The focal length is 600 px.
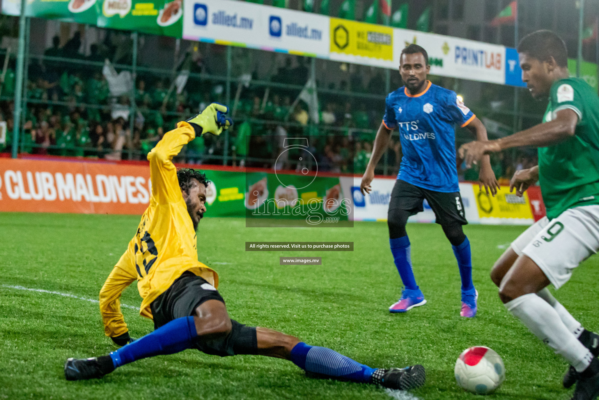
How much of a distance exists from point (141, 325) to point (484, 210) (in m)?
14.4

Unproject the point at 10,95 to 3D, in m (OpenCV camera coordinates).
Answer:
(-7.41, -2.69, 15.41)

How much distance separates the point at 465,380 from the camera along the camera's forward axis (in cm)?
312

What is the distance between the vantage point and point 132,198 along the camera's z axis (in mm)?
13375

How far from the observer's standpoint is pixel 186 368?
3402 millimetres

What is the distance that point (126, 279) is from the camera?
362 centimetres

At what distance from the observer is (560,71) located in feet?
10.3

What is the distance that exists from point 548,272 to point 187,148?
1432cm

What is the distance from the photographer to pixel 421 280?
23.7 feet

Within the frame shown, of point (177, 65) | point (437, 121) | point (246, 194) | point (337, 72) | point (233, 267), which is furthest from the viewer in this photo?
point (337, 72)

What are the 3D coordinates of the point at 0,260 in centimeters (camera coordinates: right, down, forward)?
(-337, 68, 678)

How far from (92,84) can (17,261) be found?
10.1 metres

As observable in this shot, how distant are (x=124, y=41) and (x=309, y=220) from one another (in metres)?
8.42

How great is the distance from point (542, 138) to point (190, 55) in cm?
1659

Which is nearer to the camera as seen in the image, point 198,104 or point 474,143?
point 474,143

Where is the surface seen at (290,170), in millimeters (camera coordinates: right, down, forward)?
(-241, -773, 15766)

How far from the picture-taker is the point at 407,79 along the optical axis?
5.27m

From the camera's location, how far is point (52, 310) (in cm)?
459

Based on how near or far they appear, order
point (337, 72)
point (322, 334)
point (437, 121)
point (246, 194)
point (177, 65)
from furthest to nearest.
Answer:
point (337, 72) → point (177, 65) → point (246, 194) → point (437, 121) → point (322, 334)

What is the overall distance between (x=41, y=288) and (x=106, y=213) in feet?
26.2

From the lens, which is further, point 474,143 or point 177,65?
point 177,65

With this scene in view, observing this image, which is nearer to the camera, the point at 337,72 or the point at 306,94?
the point at 306,94

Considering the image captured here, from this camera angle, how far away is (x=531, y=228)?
346 cm
